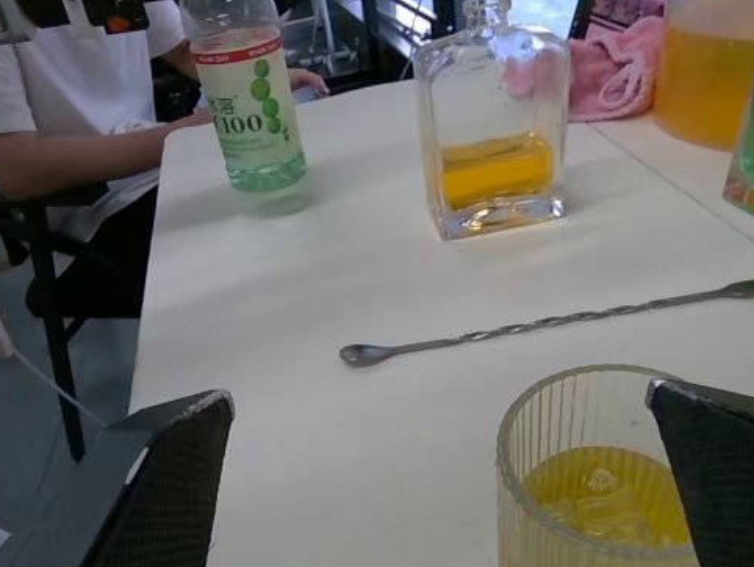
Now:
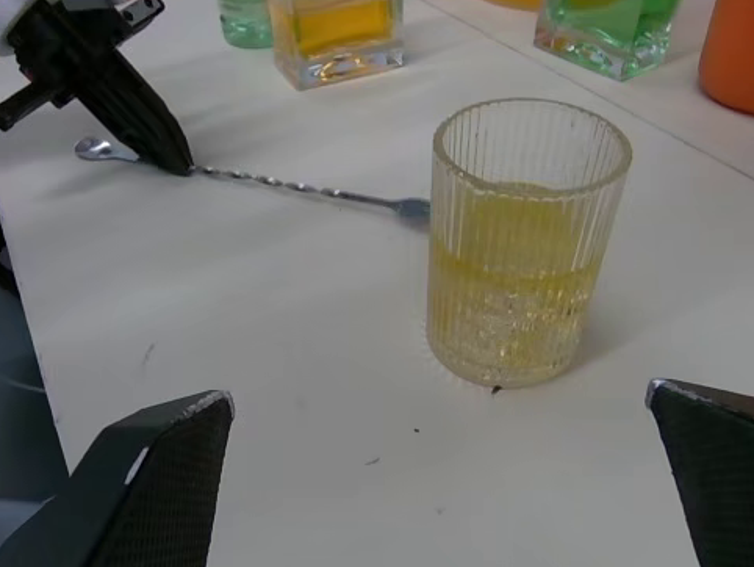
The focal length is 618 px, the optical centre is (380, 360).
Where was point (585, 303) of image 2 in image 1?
out of view
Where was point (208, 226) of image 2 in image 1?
[307, 405]
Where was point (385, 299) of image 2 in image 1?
[464, 541]
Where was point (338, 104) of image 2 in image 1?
[480, 261]
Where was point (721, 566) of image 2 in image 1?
on the gripper
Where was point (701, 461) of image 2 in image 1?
on the gripper
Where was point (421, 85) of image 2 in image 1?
[577, 242]
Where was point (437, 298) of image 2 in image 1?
out of view
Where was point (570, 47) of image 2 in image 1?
out of view
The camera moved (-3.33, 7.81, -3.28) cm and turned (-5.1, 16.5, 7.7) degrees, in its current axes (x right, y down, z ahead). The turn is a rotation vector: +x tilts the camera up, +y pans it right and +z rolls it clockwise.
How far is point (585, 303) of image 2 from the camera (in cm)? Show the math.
In image 1: out of view, so can't triangulate
Depth ≈ 24.5 cm
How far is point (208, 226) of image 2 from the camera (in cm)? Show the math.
In image 1: (307, 405)
Lens distortion: small
Corrected for the turn = (307, 405) rotated by (5.1, -16.5, -7.7) degrees = (119, 374)
Shift in y = 374 - 226 = 148 px
Pixels from centre = 374 - 360 = 14 px
Depth = (focal length * move down - pixels from centre * move ahead) / shift = (618 * 7.81 - 14 * (-3.28)) / 148 = (4826.58 - (-45.92)) / 148 = 4872.5 / 148 = 32.9 cm
